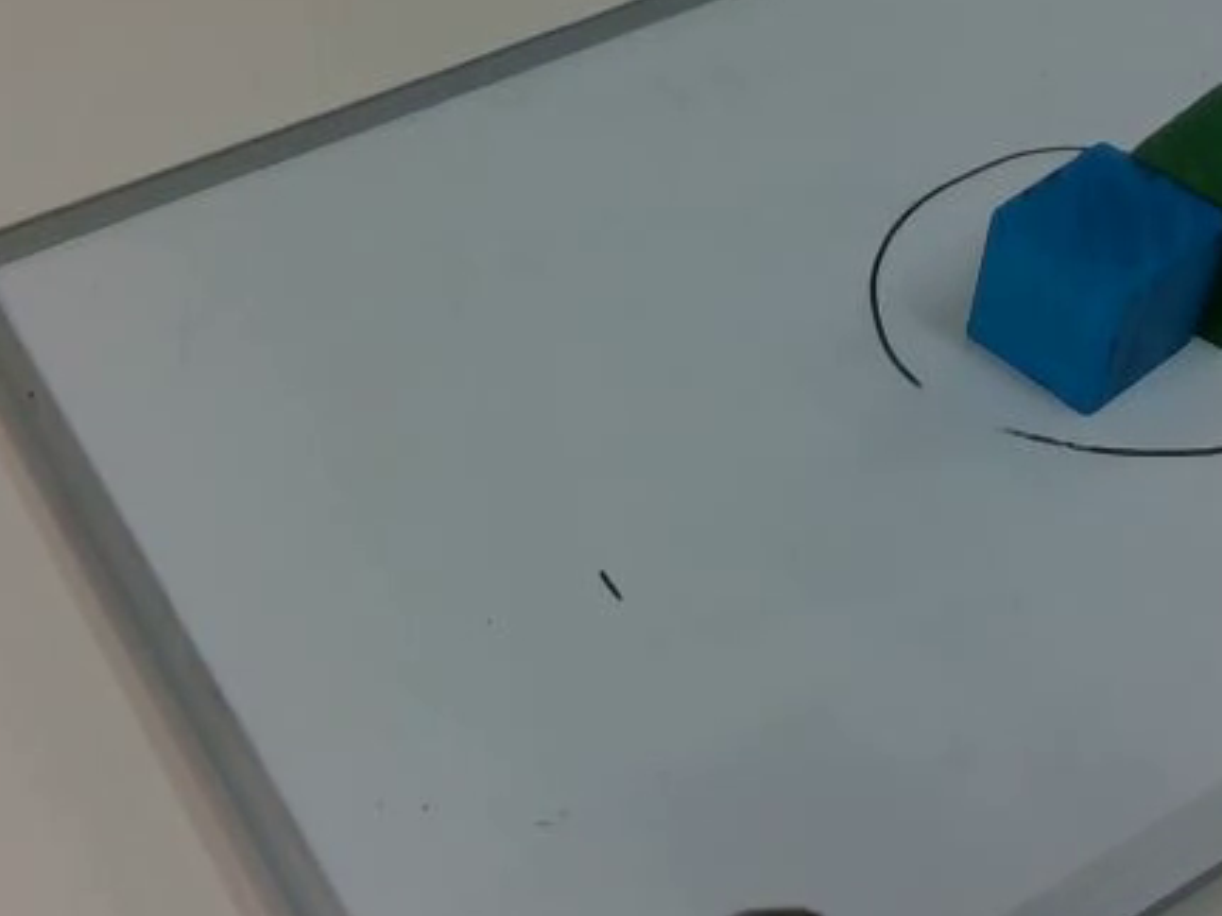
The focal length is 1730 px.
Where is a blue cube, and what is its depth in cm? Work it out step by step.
Position in the image: (1098, 256)
Opposite edges: (1033, 378), (1153, 172)
Size in pixels = sqrt((1153 - 1033)**2 + (378 - 172)**2) = 238 px
Actual size ~ 6.8 cm
Distance = focal length * actual size / size in pixels = 1730 * 6.8 / 238 = 49.4 cm
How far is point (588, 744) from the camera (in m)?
0.450
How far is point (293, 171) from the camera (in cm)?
60.2
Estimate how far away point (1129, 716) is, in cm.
45.4
